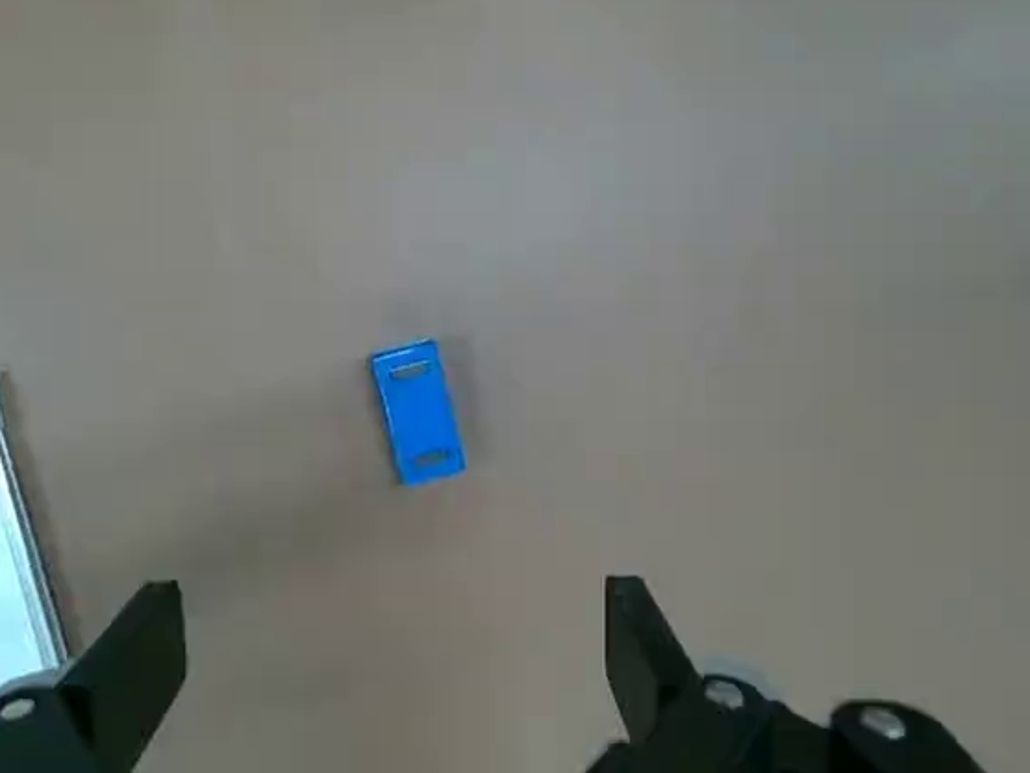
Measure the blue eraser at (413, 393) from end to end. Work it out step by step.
Real size ≈ 10.7 cm
Endpoints: (402, 347), (434, 479)
Size in pixels = √((434 − 402)² + (479 − 347)²) = 136 px
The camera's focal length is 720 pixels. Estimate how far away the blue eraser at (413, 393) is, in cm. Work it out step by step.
Distance from the camera = focal length × real size / size in pixels = 720 × 10.7 / 136 = 56.6 cm
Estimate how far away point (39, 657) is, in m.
0.59
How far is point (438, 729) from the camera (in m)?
0.61
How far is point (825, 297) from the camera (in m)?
0.60
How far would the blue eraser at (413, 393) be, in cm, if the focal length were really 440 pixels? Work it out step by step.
Distance from the camera = focal length × real size / size in pixels = 440 × 10.7 / 136 = 34.6 cm
